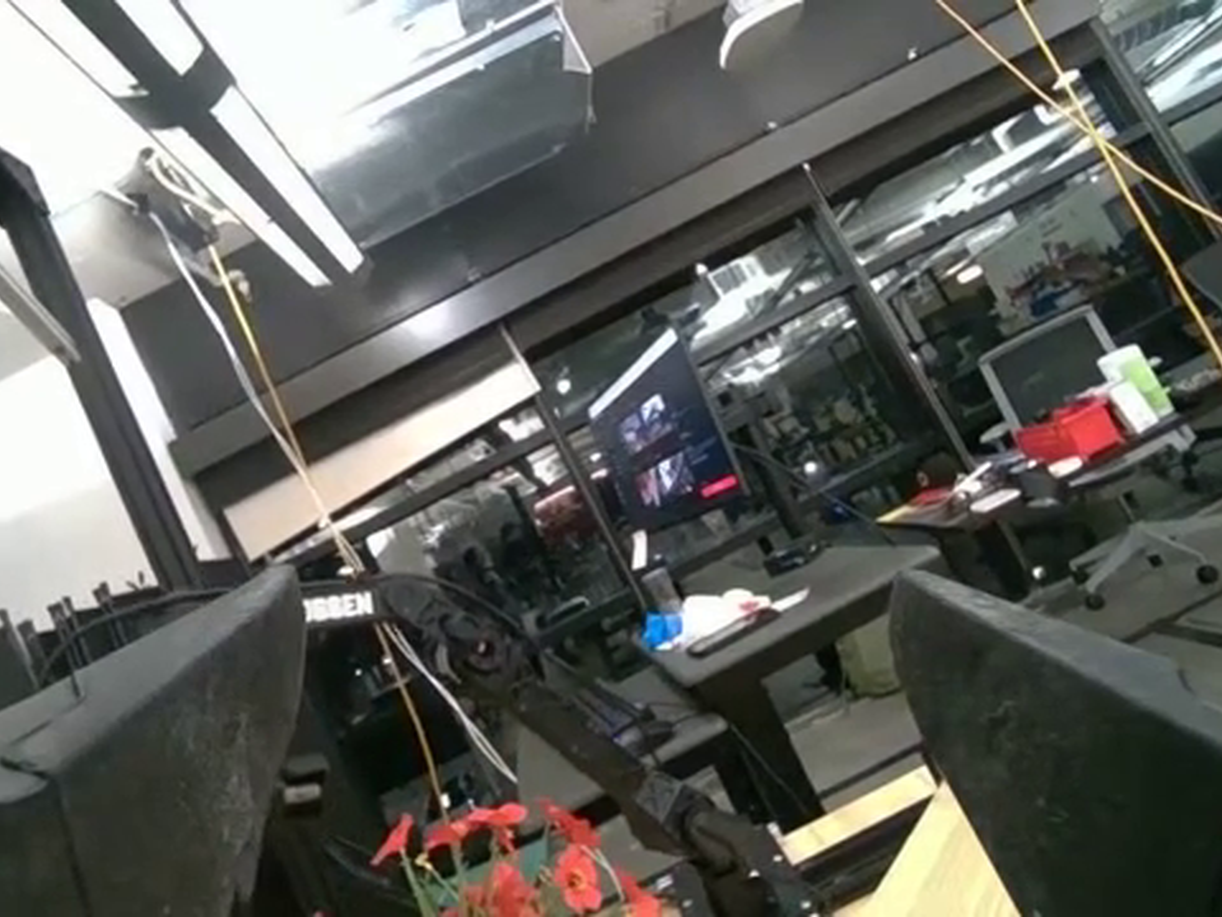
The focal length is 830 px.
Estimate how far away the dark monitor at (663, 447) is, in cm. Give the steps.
Real span ≈ 30.7 cm
Opposite edges: (630, 367), (692, 515)
Apparent span = √((692 - 630)² + (515 - 367)²) = 160 px
Distance = focal length × real span / apparent span = 830 × 30.7 / 160 = 159.3 cm
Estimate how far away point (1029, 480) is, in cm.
227.7
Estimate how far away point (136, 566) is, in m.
3.501
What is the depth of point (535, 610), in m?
3.631
